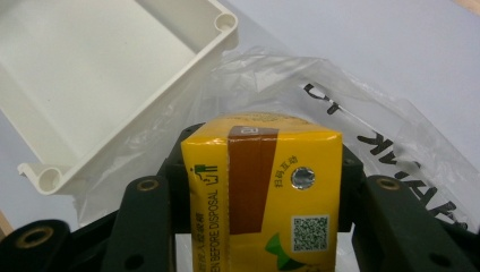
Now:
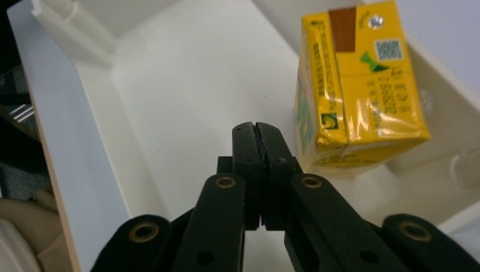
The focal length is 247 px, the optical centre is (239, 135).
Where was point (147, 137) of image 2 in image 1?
[38, 93]
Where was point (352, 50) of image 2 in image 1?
moved
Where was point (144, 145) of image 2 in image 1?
[36, 100]
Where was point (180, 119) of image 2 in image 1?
[63, 74]
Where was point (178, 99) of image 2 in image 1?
[59, 60]
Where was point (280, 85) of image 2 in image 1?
[136, 33]
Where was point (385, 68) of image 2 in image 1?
moved
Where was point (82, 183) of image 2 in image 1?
out of view
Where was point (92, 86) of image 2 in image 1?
out of view
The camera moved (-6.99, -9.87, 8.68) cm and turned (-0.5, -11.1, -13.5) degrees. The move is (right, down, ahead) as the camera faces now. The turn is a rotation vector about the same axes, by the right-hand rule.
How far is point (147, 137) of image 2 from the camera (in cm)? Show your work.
Match in image 1: (38, 93)
Lens distortion: small
Without the rotation = (38, 93) rotated by (0.5, 11.1, 13.5) degrees = (120, 61)
Disparity in y = 61 - 137 = -76 px
Pixels from centre = 61 - 135 = -74 px
Depth = (focal length * move down - pixels from centre * move ahead) / disparity = (247 * (-9.87) - (-74) * 8.68) / (-76) = (-2437.89 - (-642.32)) / (-76) = -1795.57 / (-76) = 23.6 cm
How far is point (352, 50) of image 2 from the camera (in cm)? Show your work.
Match in image 1: it moved, so can't triangulate
Depth: about 10.1 cm
